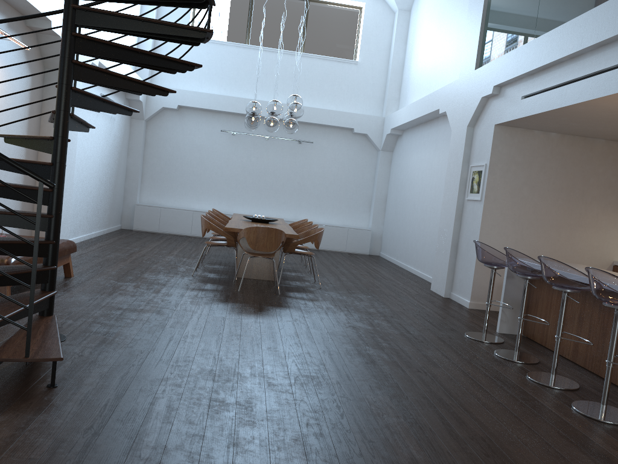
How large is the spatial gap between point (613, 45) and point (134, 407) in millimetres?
4989

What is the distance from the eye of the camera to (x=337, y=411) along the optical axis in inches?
128

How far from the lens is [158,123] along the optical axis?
498 inches

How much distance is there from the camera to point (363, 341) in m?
4.94

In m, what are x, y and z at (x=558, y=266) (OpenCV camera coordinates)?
(1.95, 0.27, 4.17)

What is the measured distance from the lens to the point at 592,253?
746 cm

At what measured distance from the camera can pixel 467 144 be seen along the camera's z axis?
25.7 ft

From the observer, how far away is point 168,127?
41.6ft

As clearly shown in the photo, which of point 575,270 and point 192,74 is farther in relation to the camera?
point 192,74

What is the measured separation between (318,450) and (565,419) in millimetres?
1867

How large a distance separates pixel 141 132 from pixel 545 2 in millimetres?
9057

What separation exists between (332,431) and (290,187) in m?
10.4

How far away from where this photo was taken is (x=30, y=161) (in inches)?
152

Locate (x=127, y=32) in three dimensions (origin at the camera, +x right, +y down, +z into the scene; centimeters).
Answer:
(-136, -150, 402)

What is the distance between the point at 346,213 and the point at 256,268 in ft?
19.6

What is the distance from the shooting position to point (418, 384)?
12.9 ft

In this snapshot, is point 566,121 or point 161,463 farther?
point 566,121

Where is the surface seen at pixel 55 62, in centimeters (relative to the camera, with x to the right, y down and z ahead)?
(-333, -223, 705)

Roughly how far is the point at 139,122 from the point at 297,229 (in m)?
5.56

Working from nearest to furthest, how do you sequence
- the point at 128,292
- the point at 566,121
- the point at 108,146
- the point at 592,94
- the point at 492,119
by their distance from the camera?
the point at 592,94 → the point at 128,292 → the point at 566,121 → the point at 492,119 → the point at 108,146

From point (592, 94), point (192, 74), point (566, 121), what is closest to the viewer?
point (592, 94)

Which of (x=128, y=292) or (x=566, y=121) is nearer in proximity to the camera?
(x=128, y=292)

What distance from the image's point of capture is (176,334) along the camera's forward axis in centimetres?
448
